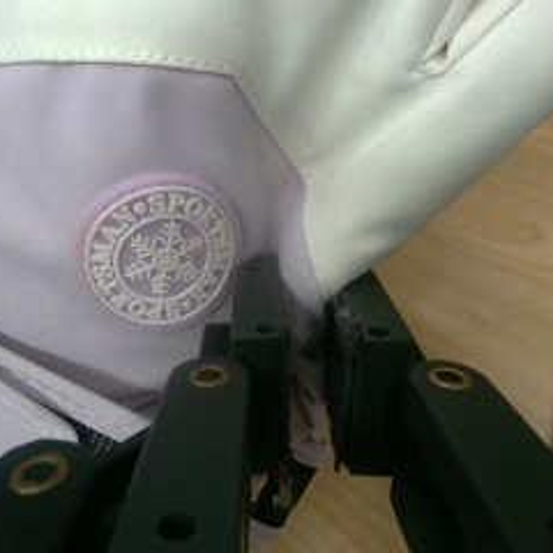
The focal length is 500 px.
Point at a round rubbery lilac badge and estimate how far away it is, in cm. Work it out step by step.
Position in the image: (160, 254)
Opposite edges: (97, 295), (226, 214)
Apparent size = sqrt((226 - 97)^2 + (295 - 214)^2) = 152 px
Physical size ≈ 2.7 cm
Depth = focal length * physical size / apparent size = 500 * 2.7 / 152 = 8.9 cm
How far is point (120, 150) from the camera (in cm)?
8.2
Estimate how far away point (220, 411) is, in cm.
6.2
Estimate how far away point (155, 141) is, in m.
0.083
